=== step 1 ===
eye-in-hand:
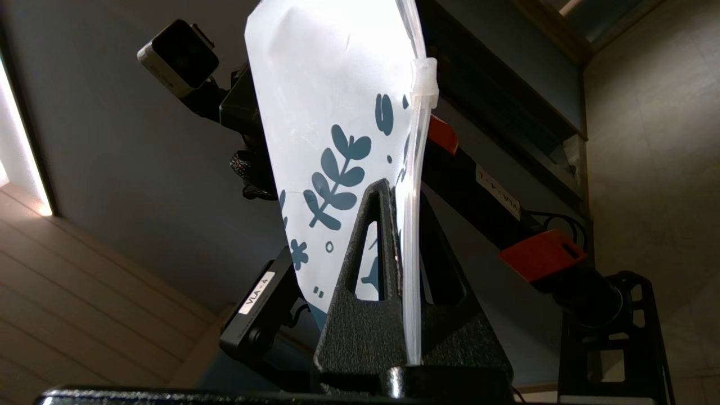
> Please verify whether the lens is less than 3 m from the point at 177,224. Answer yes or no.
Yes.
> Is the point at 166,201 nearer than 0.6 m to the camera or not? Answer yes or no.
No.
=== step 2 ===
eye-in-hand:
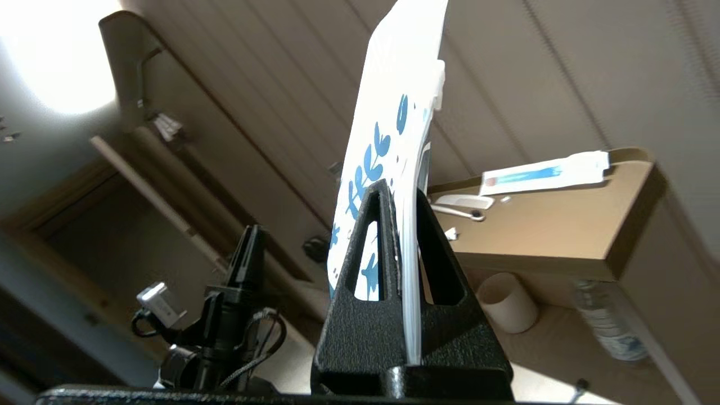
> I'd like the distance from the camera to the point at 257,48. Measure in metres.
Roughly 0.89 m.
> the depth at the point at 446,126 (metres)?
It's 0.64 m away.
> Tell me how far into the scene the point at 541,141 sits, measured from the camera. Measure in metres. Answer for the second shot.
It's roughly 0.53 m from the lens.
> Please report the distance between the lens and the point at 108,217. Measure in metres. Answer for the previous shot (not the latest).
It's about 1.67 m away.
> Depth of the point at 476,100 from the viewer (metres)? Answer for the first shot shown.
The point at 476,100 sits about 1.57 m away.
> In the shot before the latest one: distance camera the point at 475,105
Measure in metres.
That's 1.52 m.
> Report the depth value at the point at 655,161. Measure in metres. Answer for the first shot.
1.44 m.
